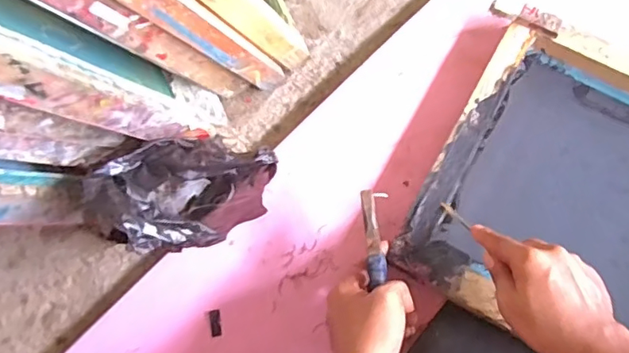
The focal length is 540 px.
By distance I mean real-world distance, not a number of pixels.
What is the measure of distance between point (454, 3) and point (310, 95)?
234mm

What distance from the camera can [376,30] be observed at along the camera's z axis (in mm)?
729

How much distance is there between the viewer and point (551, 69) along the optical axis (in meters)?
0.643

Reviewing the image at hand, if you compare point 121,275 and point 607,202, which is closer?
point 607,202

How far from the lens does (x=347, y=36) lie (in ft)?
2.418

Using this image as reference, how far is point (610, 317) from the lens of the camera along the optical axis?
43.8 centimetres

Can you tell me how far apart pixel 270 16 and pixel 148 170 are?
22.0 centimetres

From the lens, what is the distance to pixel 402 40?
0.705 meters

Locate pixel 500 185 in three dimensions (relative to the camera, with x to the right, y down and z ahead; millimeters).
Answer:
(230, 10, 633)

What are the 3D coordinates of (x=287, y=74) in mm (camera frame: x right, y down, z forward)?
(-30, -138, 712)

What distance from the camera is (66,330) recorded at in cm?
64.2

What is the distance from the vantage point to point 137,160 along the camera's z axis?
1.833 ft

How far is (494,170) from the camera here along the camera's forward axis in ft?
2.088

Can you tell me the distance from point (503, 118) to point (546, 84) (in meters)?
0.073

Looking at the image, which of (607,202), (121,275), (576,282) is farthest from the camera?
(121,275)

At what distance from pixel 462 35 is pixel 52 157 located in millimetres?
489

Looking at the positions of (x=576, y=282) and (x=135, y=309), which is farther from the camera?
(x=135, y=309)

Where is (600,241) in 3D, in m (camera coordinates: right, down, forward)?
(0.332, 0.076, 0.586)

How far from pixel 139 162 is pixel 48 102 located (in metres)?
0.109

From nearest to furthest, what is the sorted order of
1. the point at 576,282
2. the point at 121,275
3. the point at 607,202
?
the point at 576,282 < the point at 607,202 < the point at 121,275

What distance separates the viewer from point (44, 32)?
54.1 cm

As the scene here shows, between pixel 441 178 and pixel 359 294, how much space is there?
168mm
